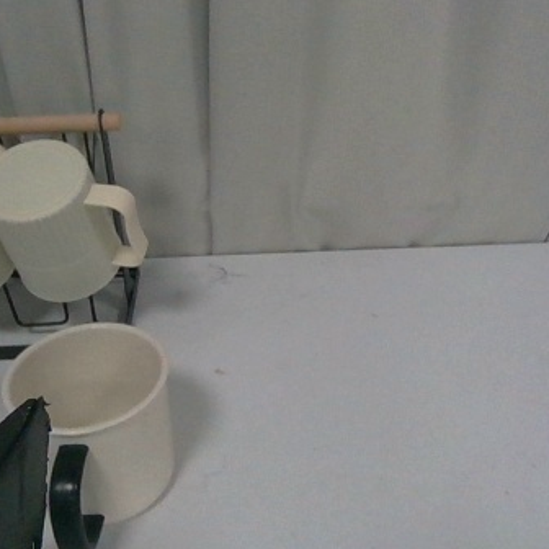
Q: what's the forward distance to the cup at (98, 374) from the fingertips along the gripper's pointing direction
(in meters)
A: Approx. 0.260 m.
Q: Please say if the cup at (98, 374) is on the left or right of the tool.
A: Left, I think.
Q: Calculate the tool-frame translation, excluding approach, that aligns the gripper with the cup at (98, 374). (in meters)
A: Move the gripper 0.101 m to the left and 0.217 m down.
